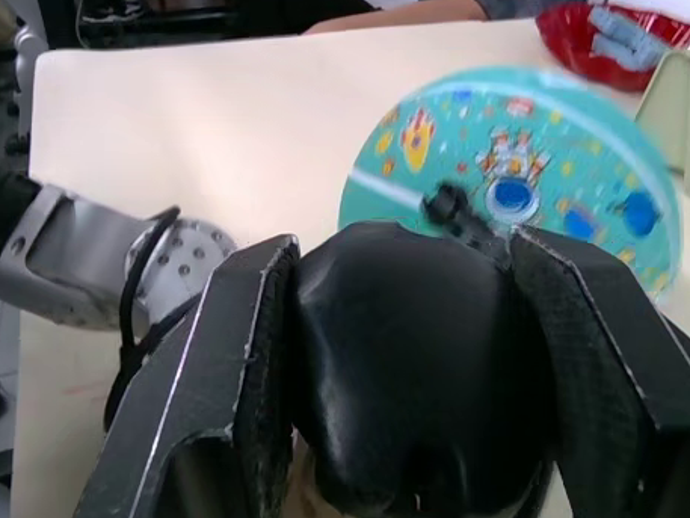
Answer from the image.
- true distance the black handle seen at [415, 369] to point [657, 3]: 94.4cm
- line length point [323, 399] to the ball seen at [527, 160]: 19.8cm
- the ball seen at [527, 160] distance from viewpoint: 24.4cm
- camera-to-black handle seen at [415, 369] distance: 7.4cm
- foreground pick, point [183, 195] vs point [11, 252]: Point [11, 252]
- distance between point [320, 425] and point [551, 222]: 19.2cm
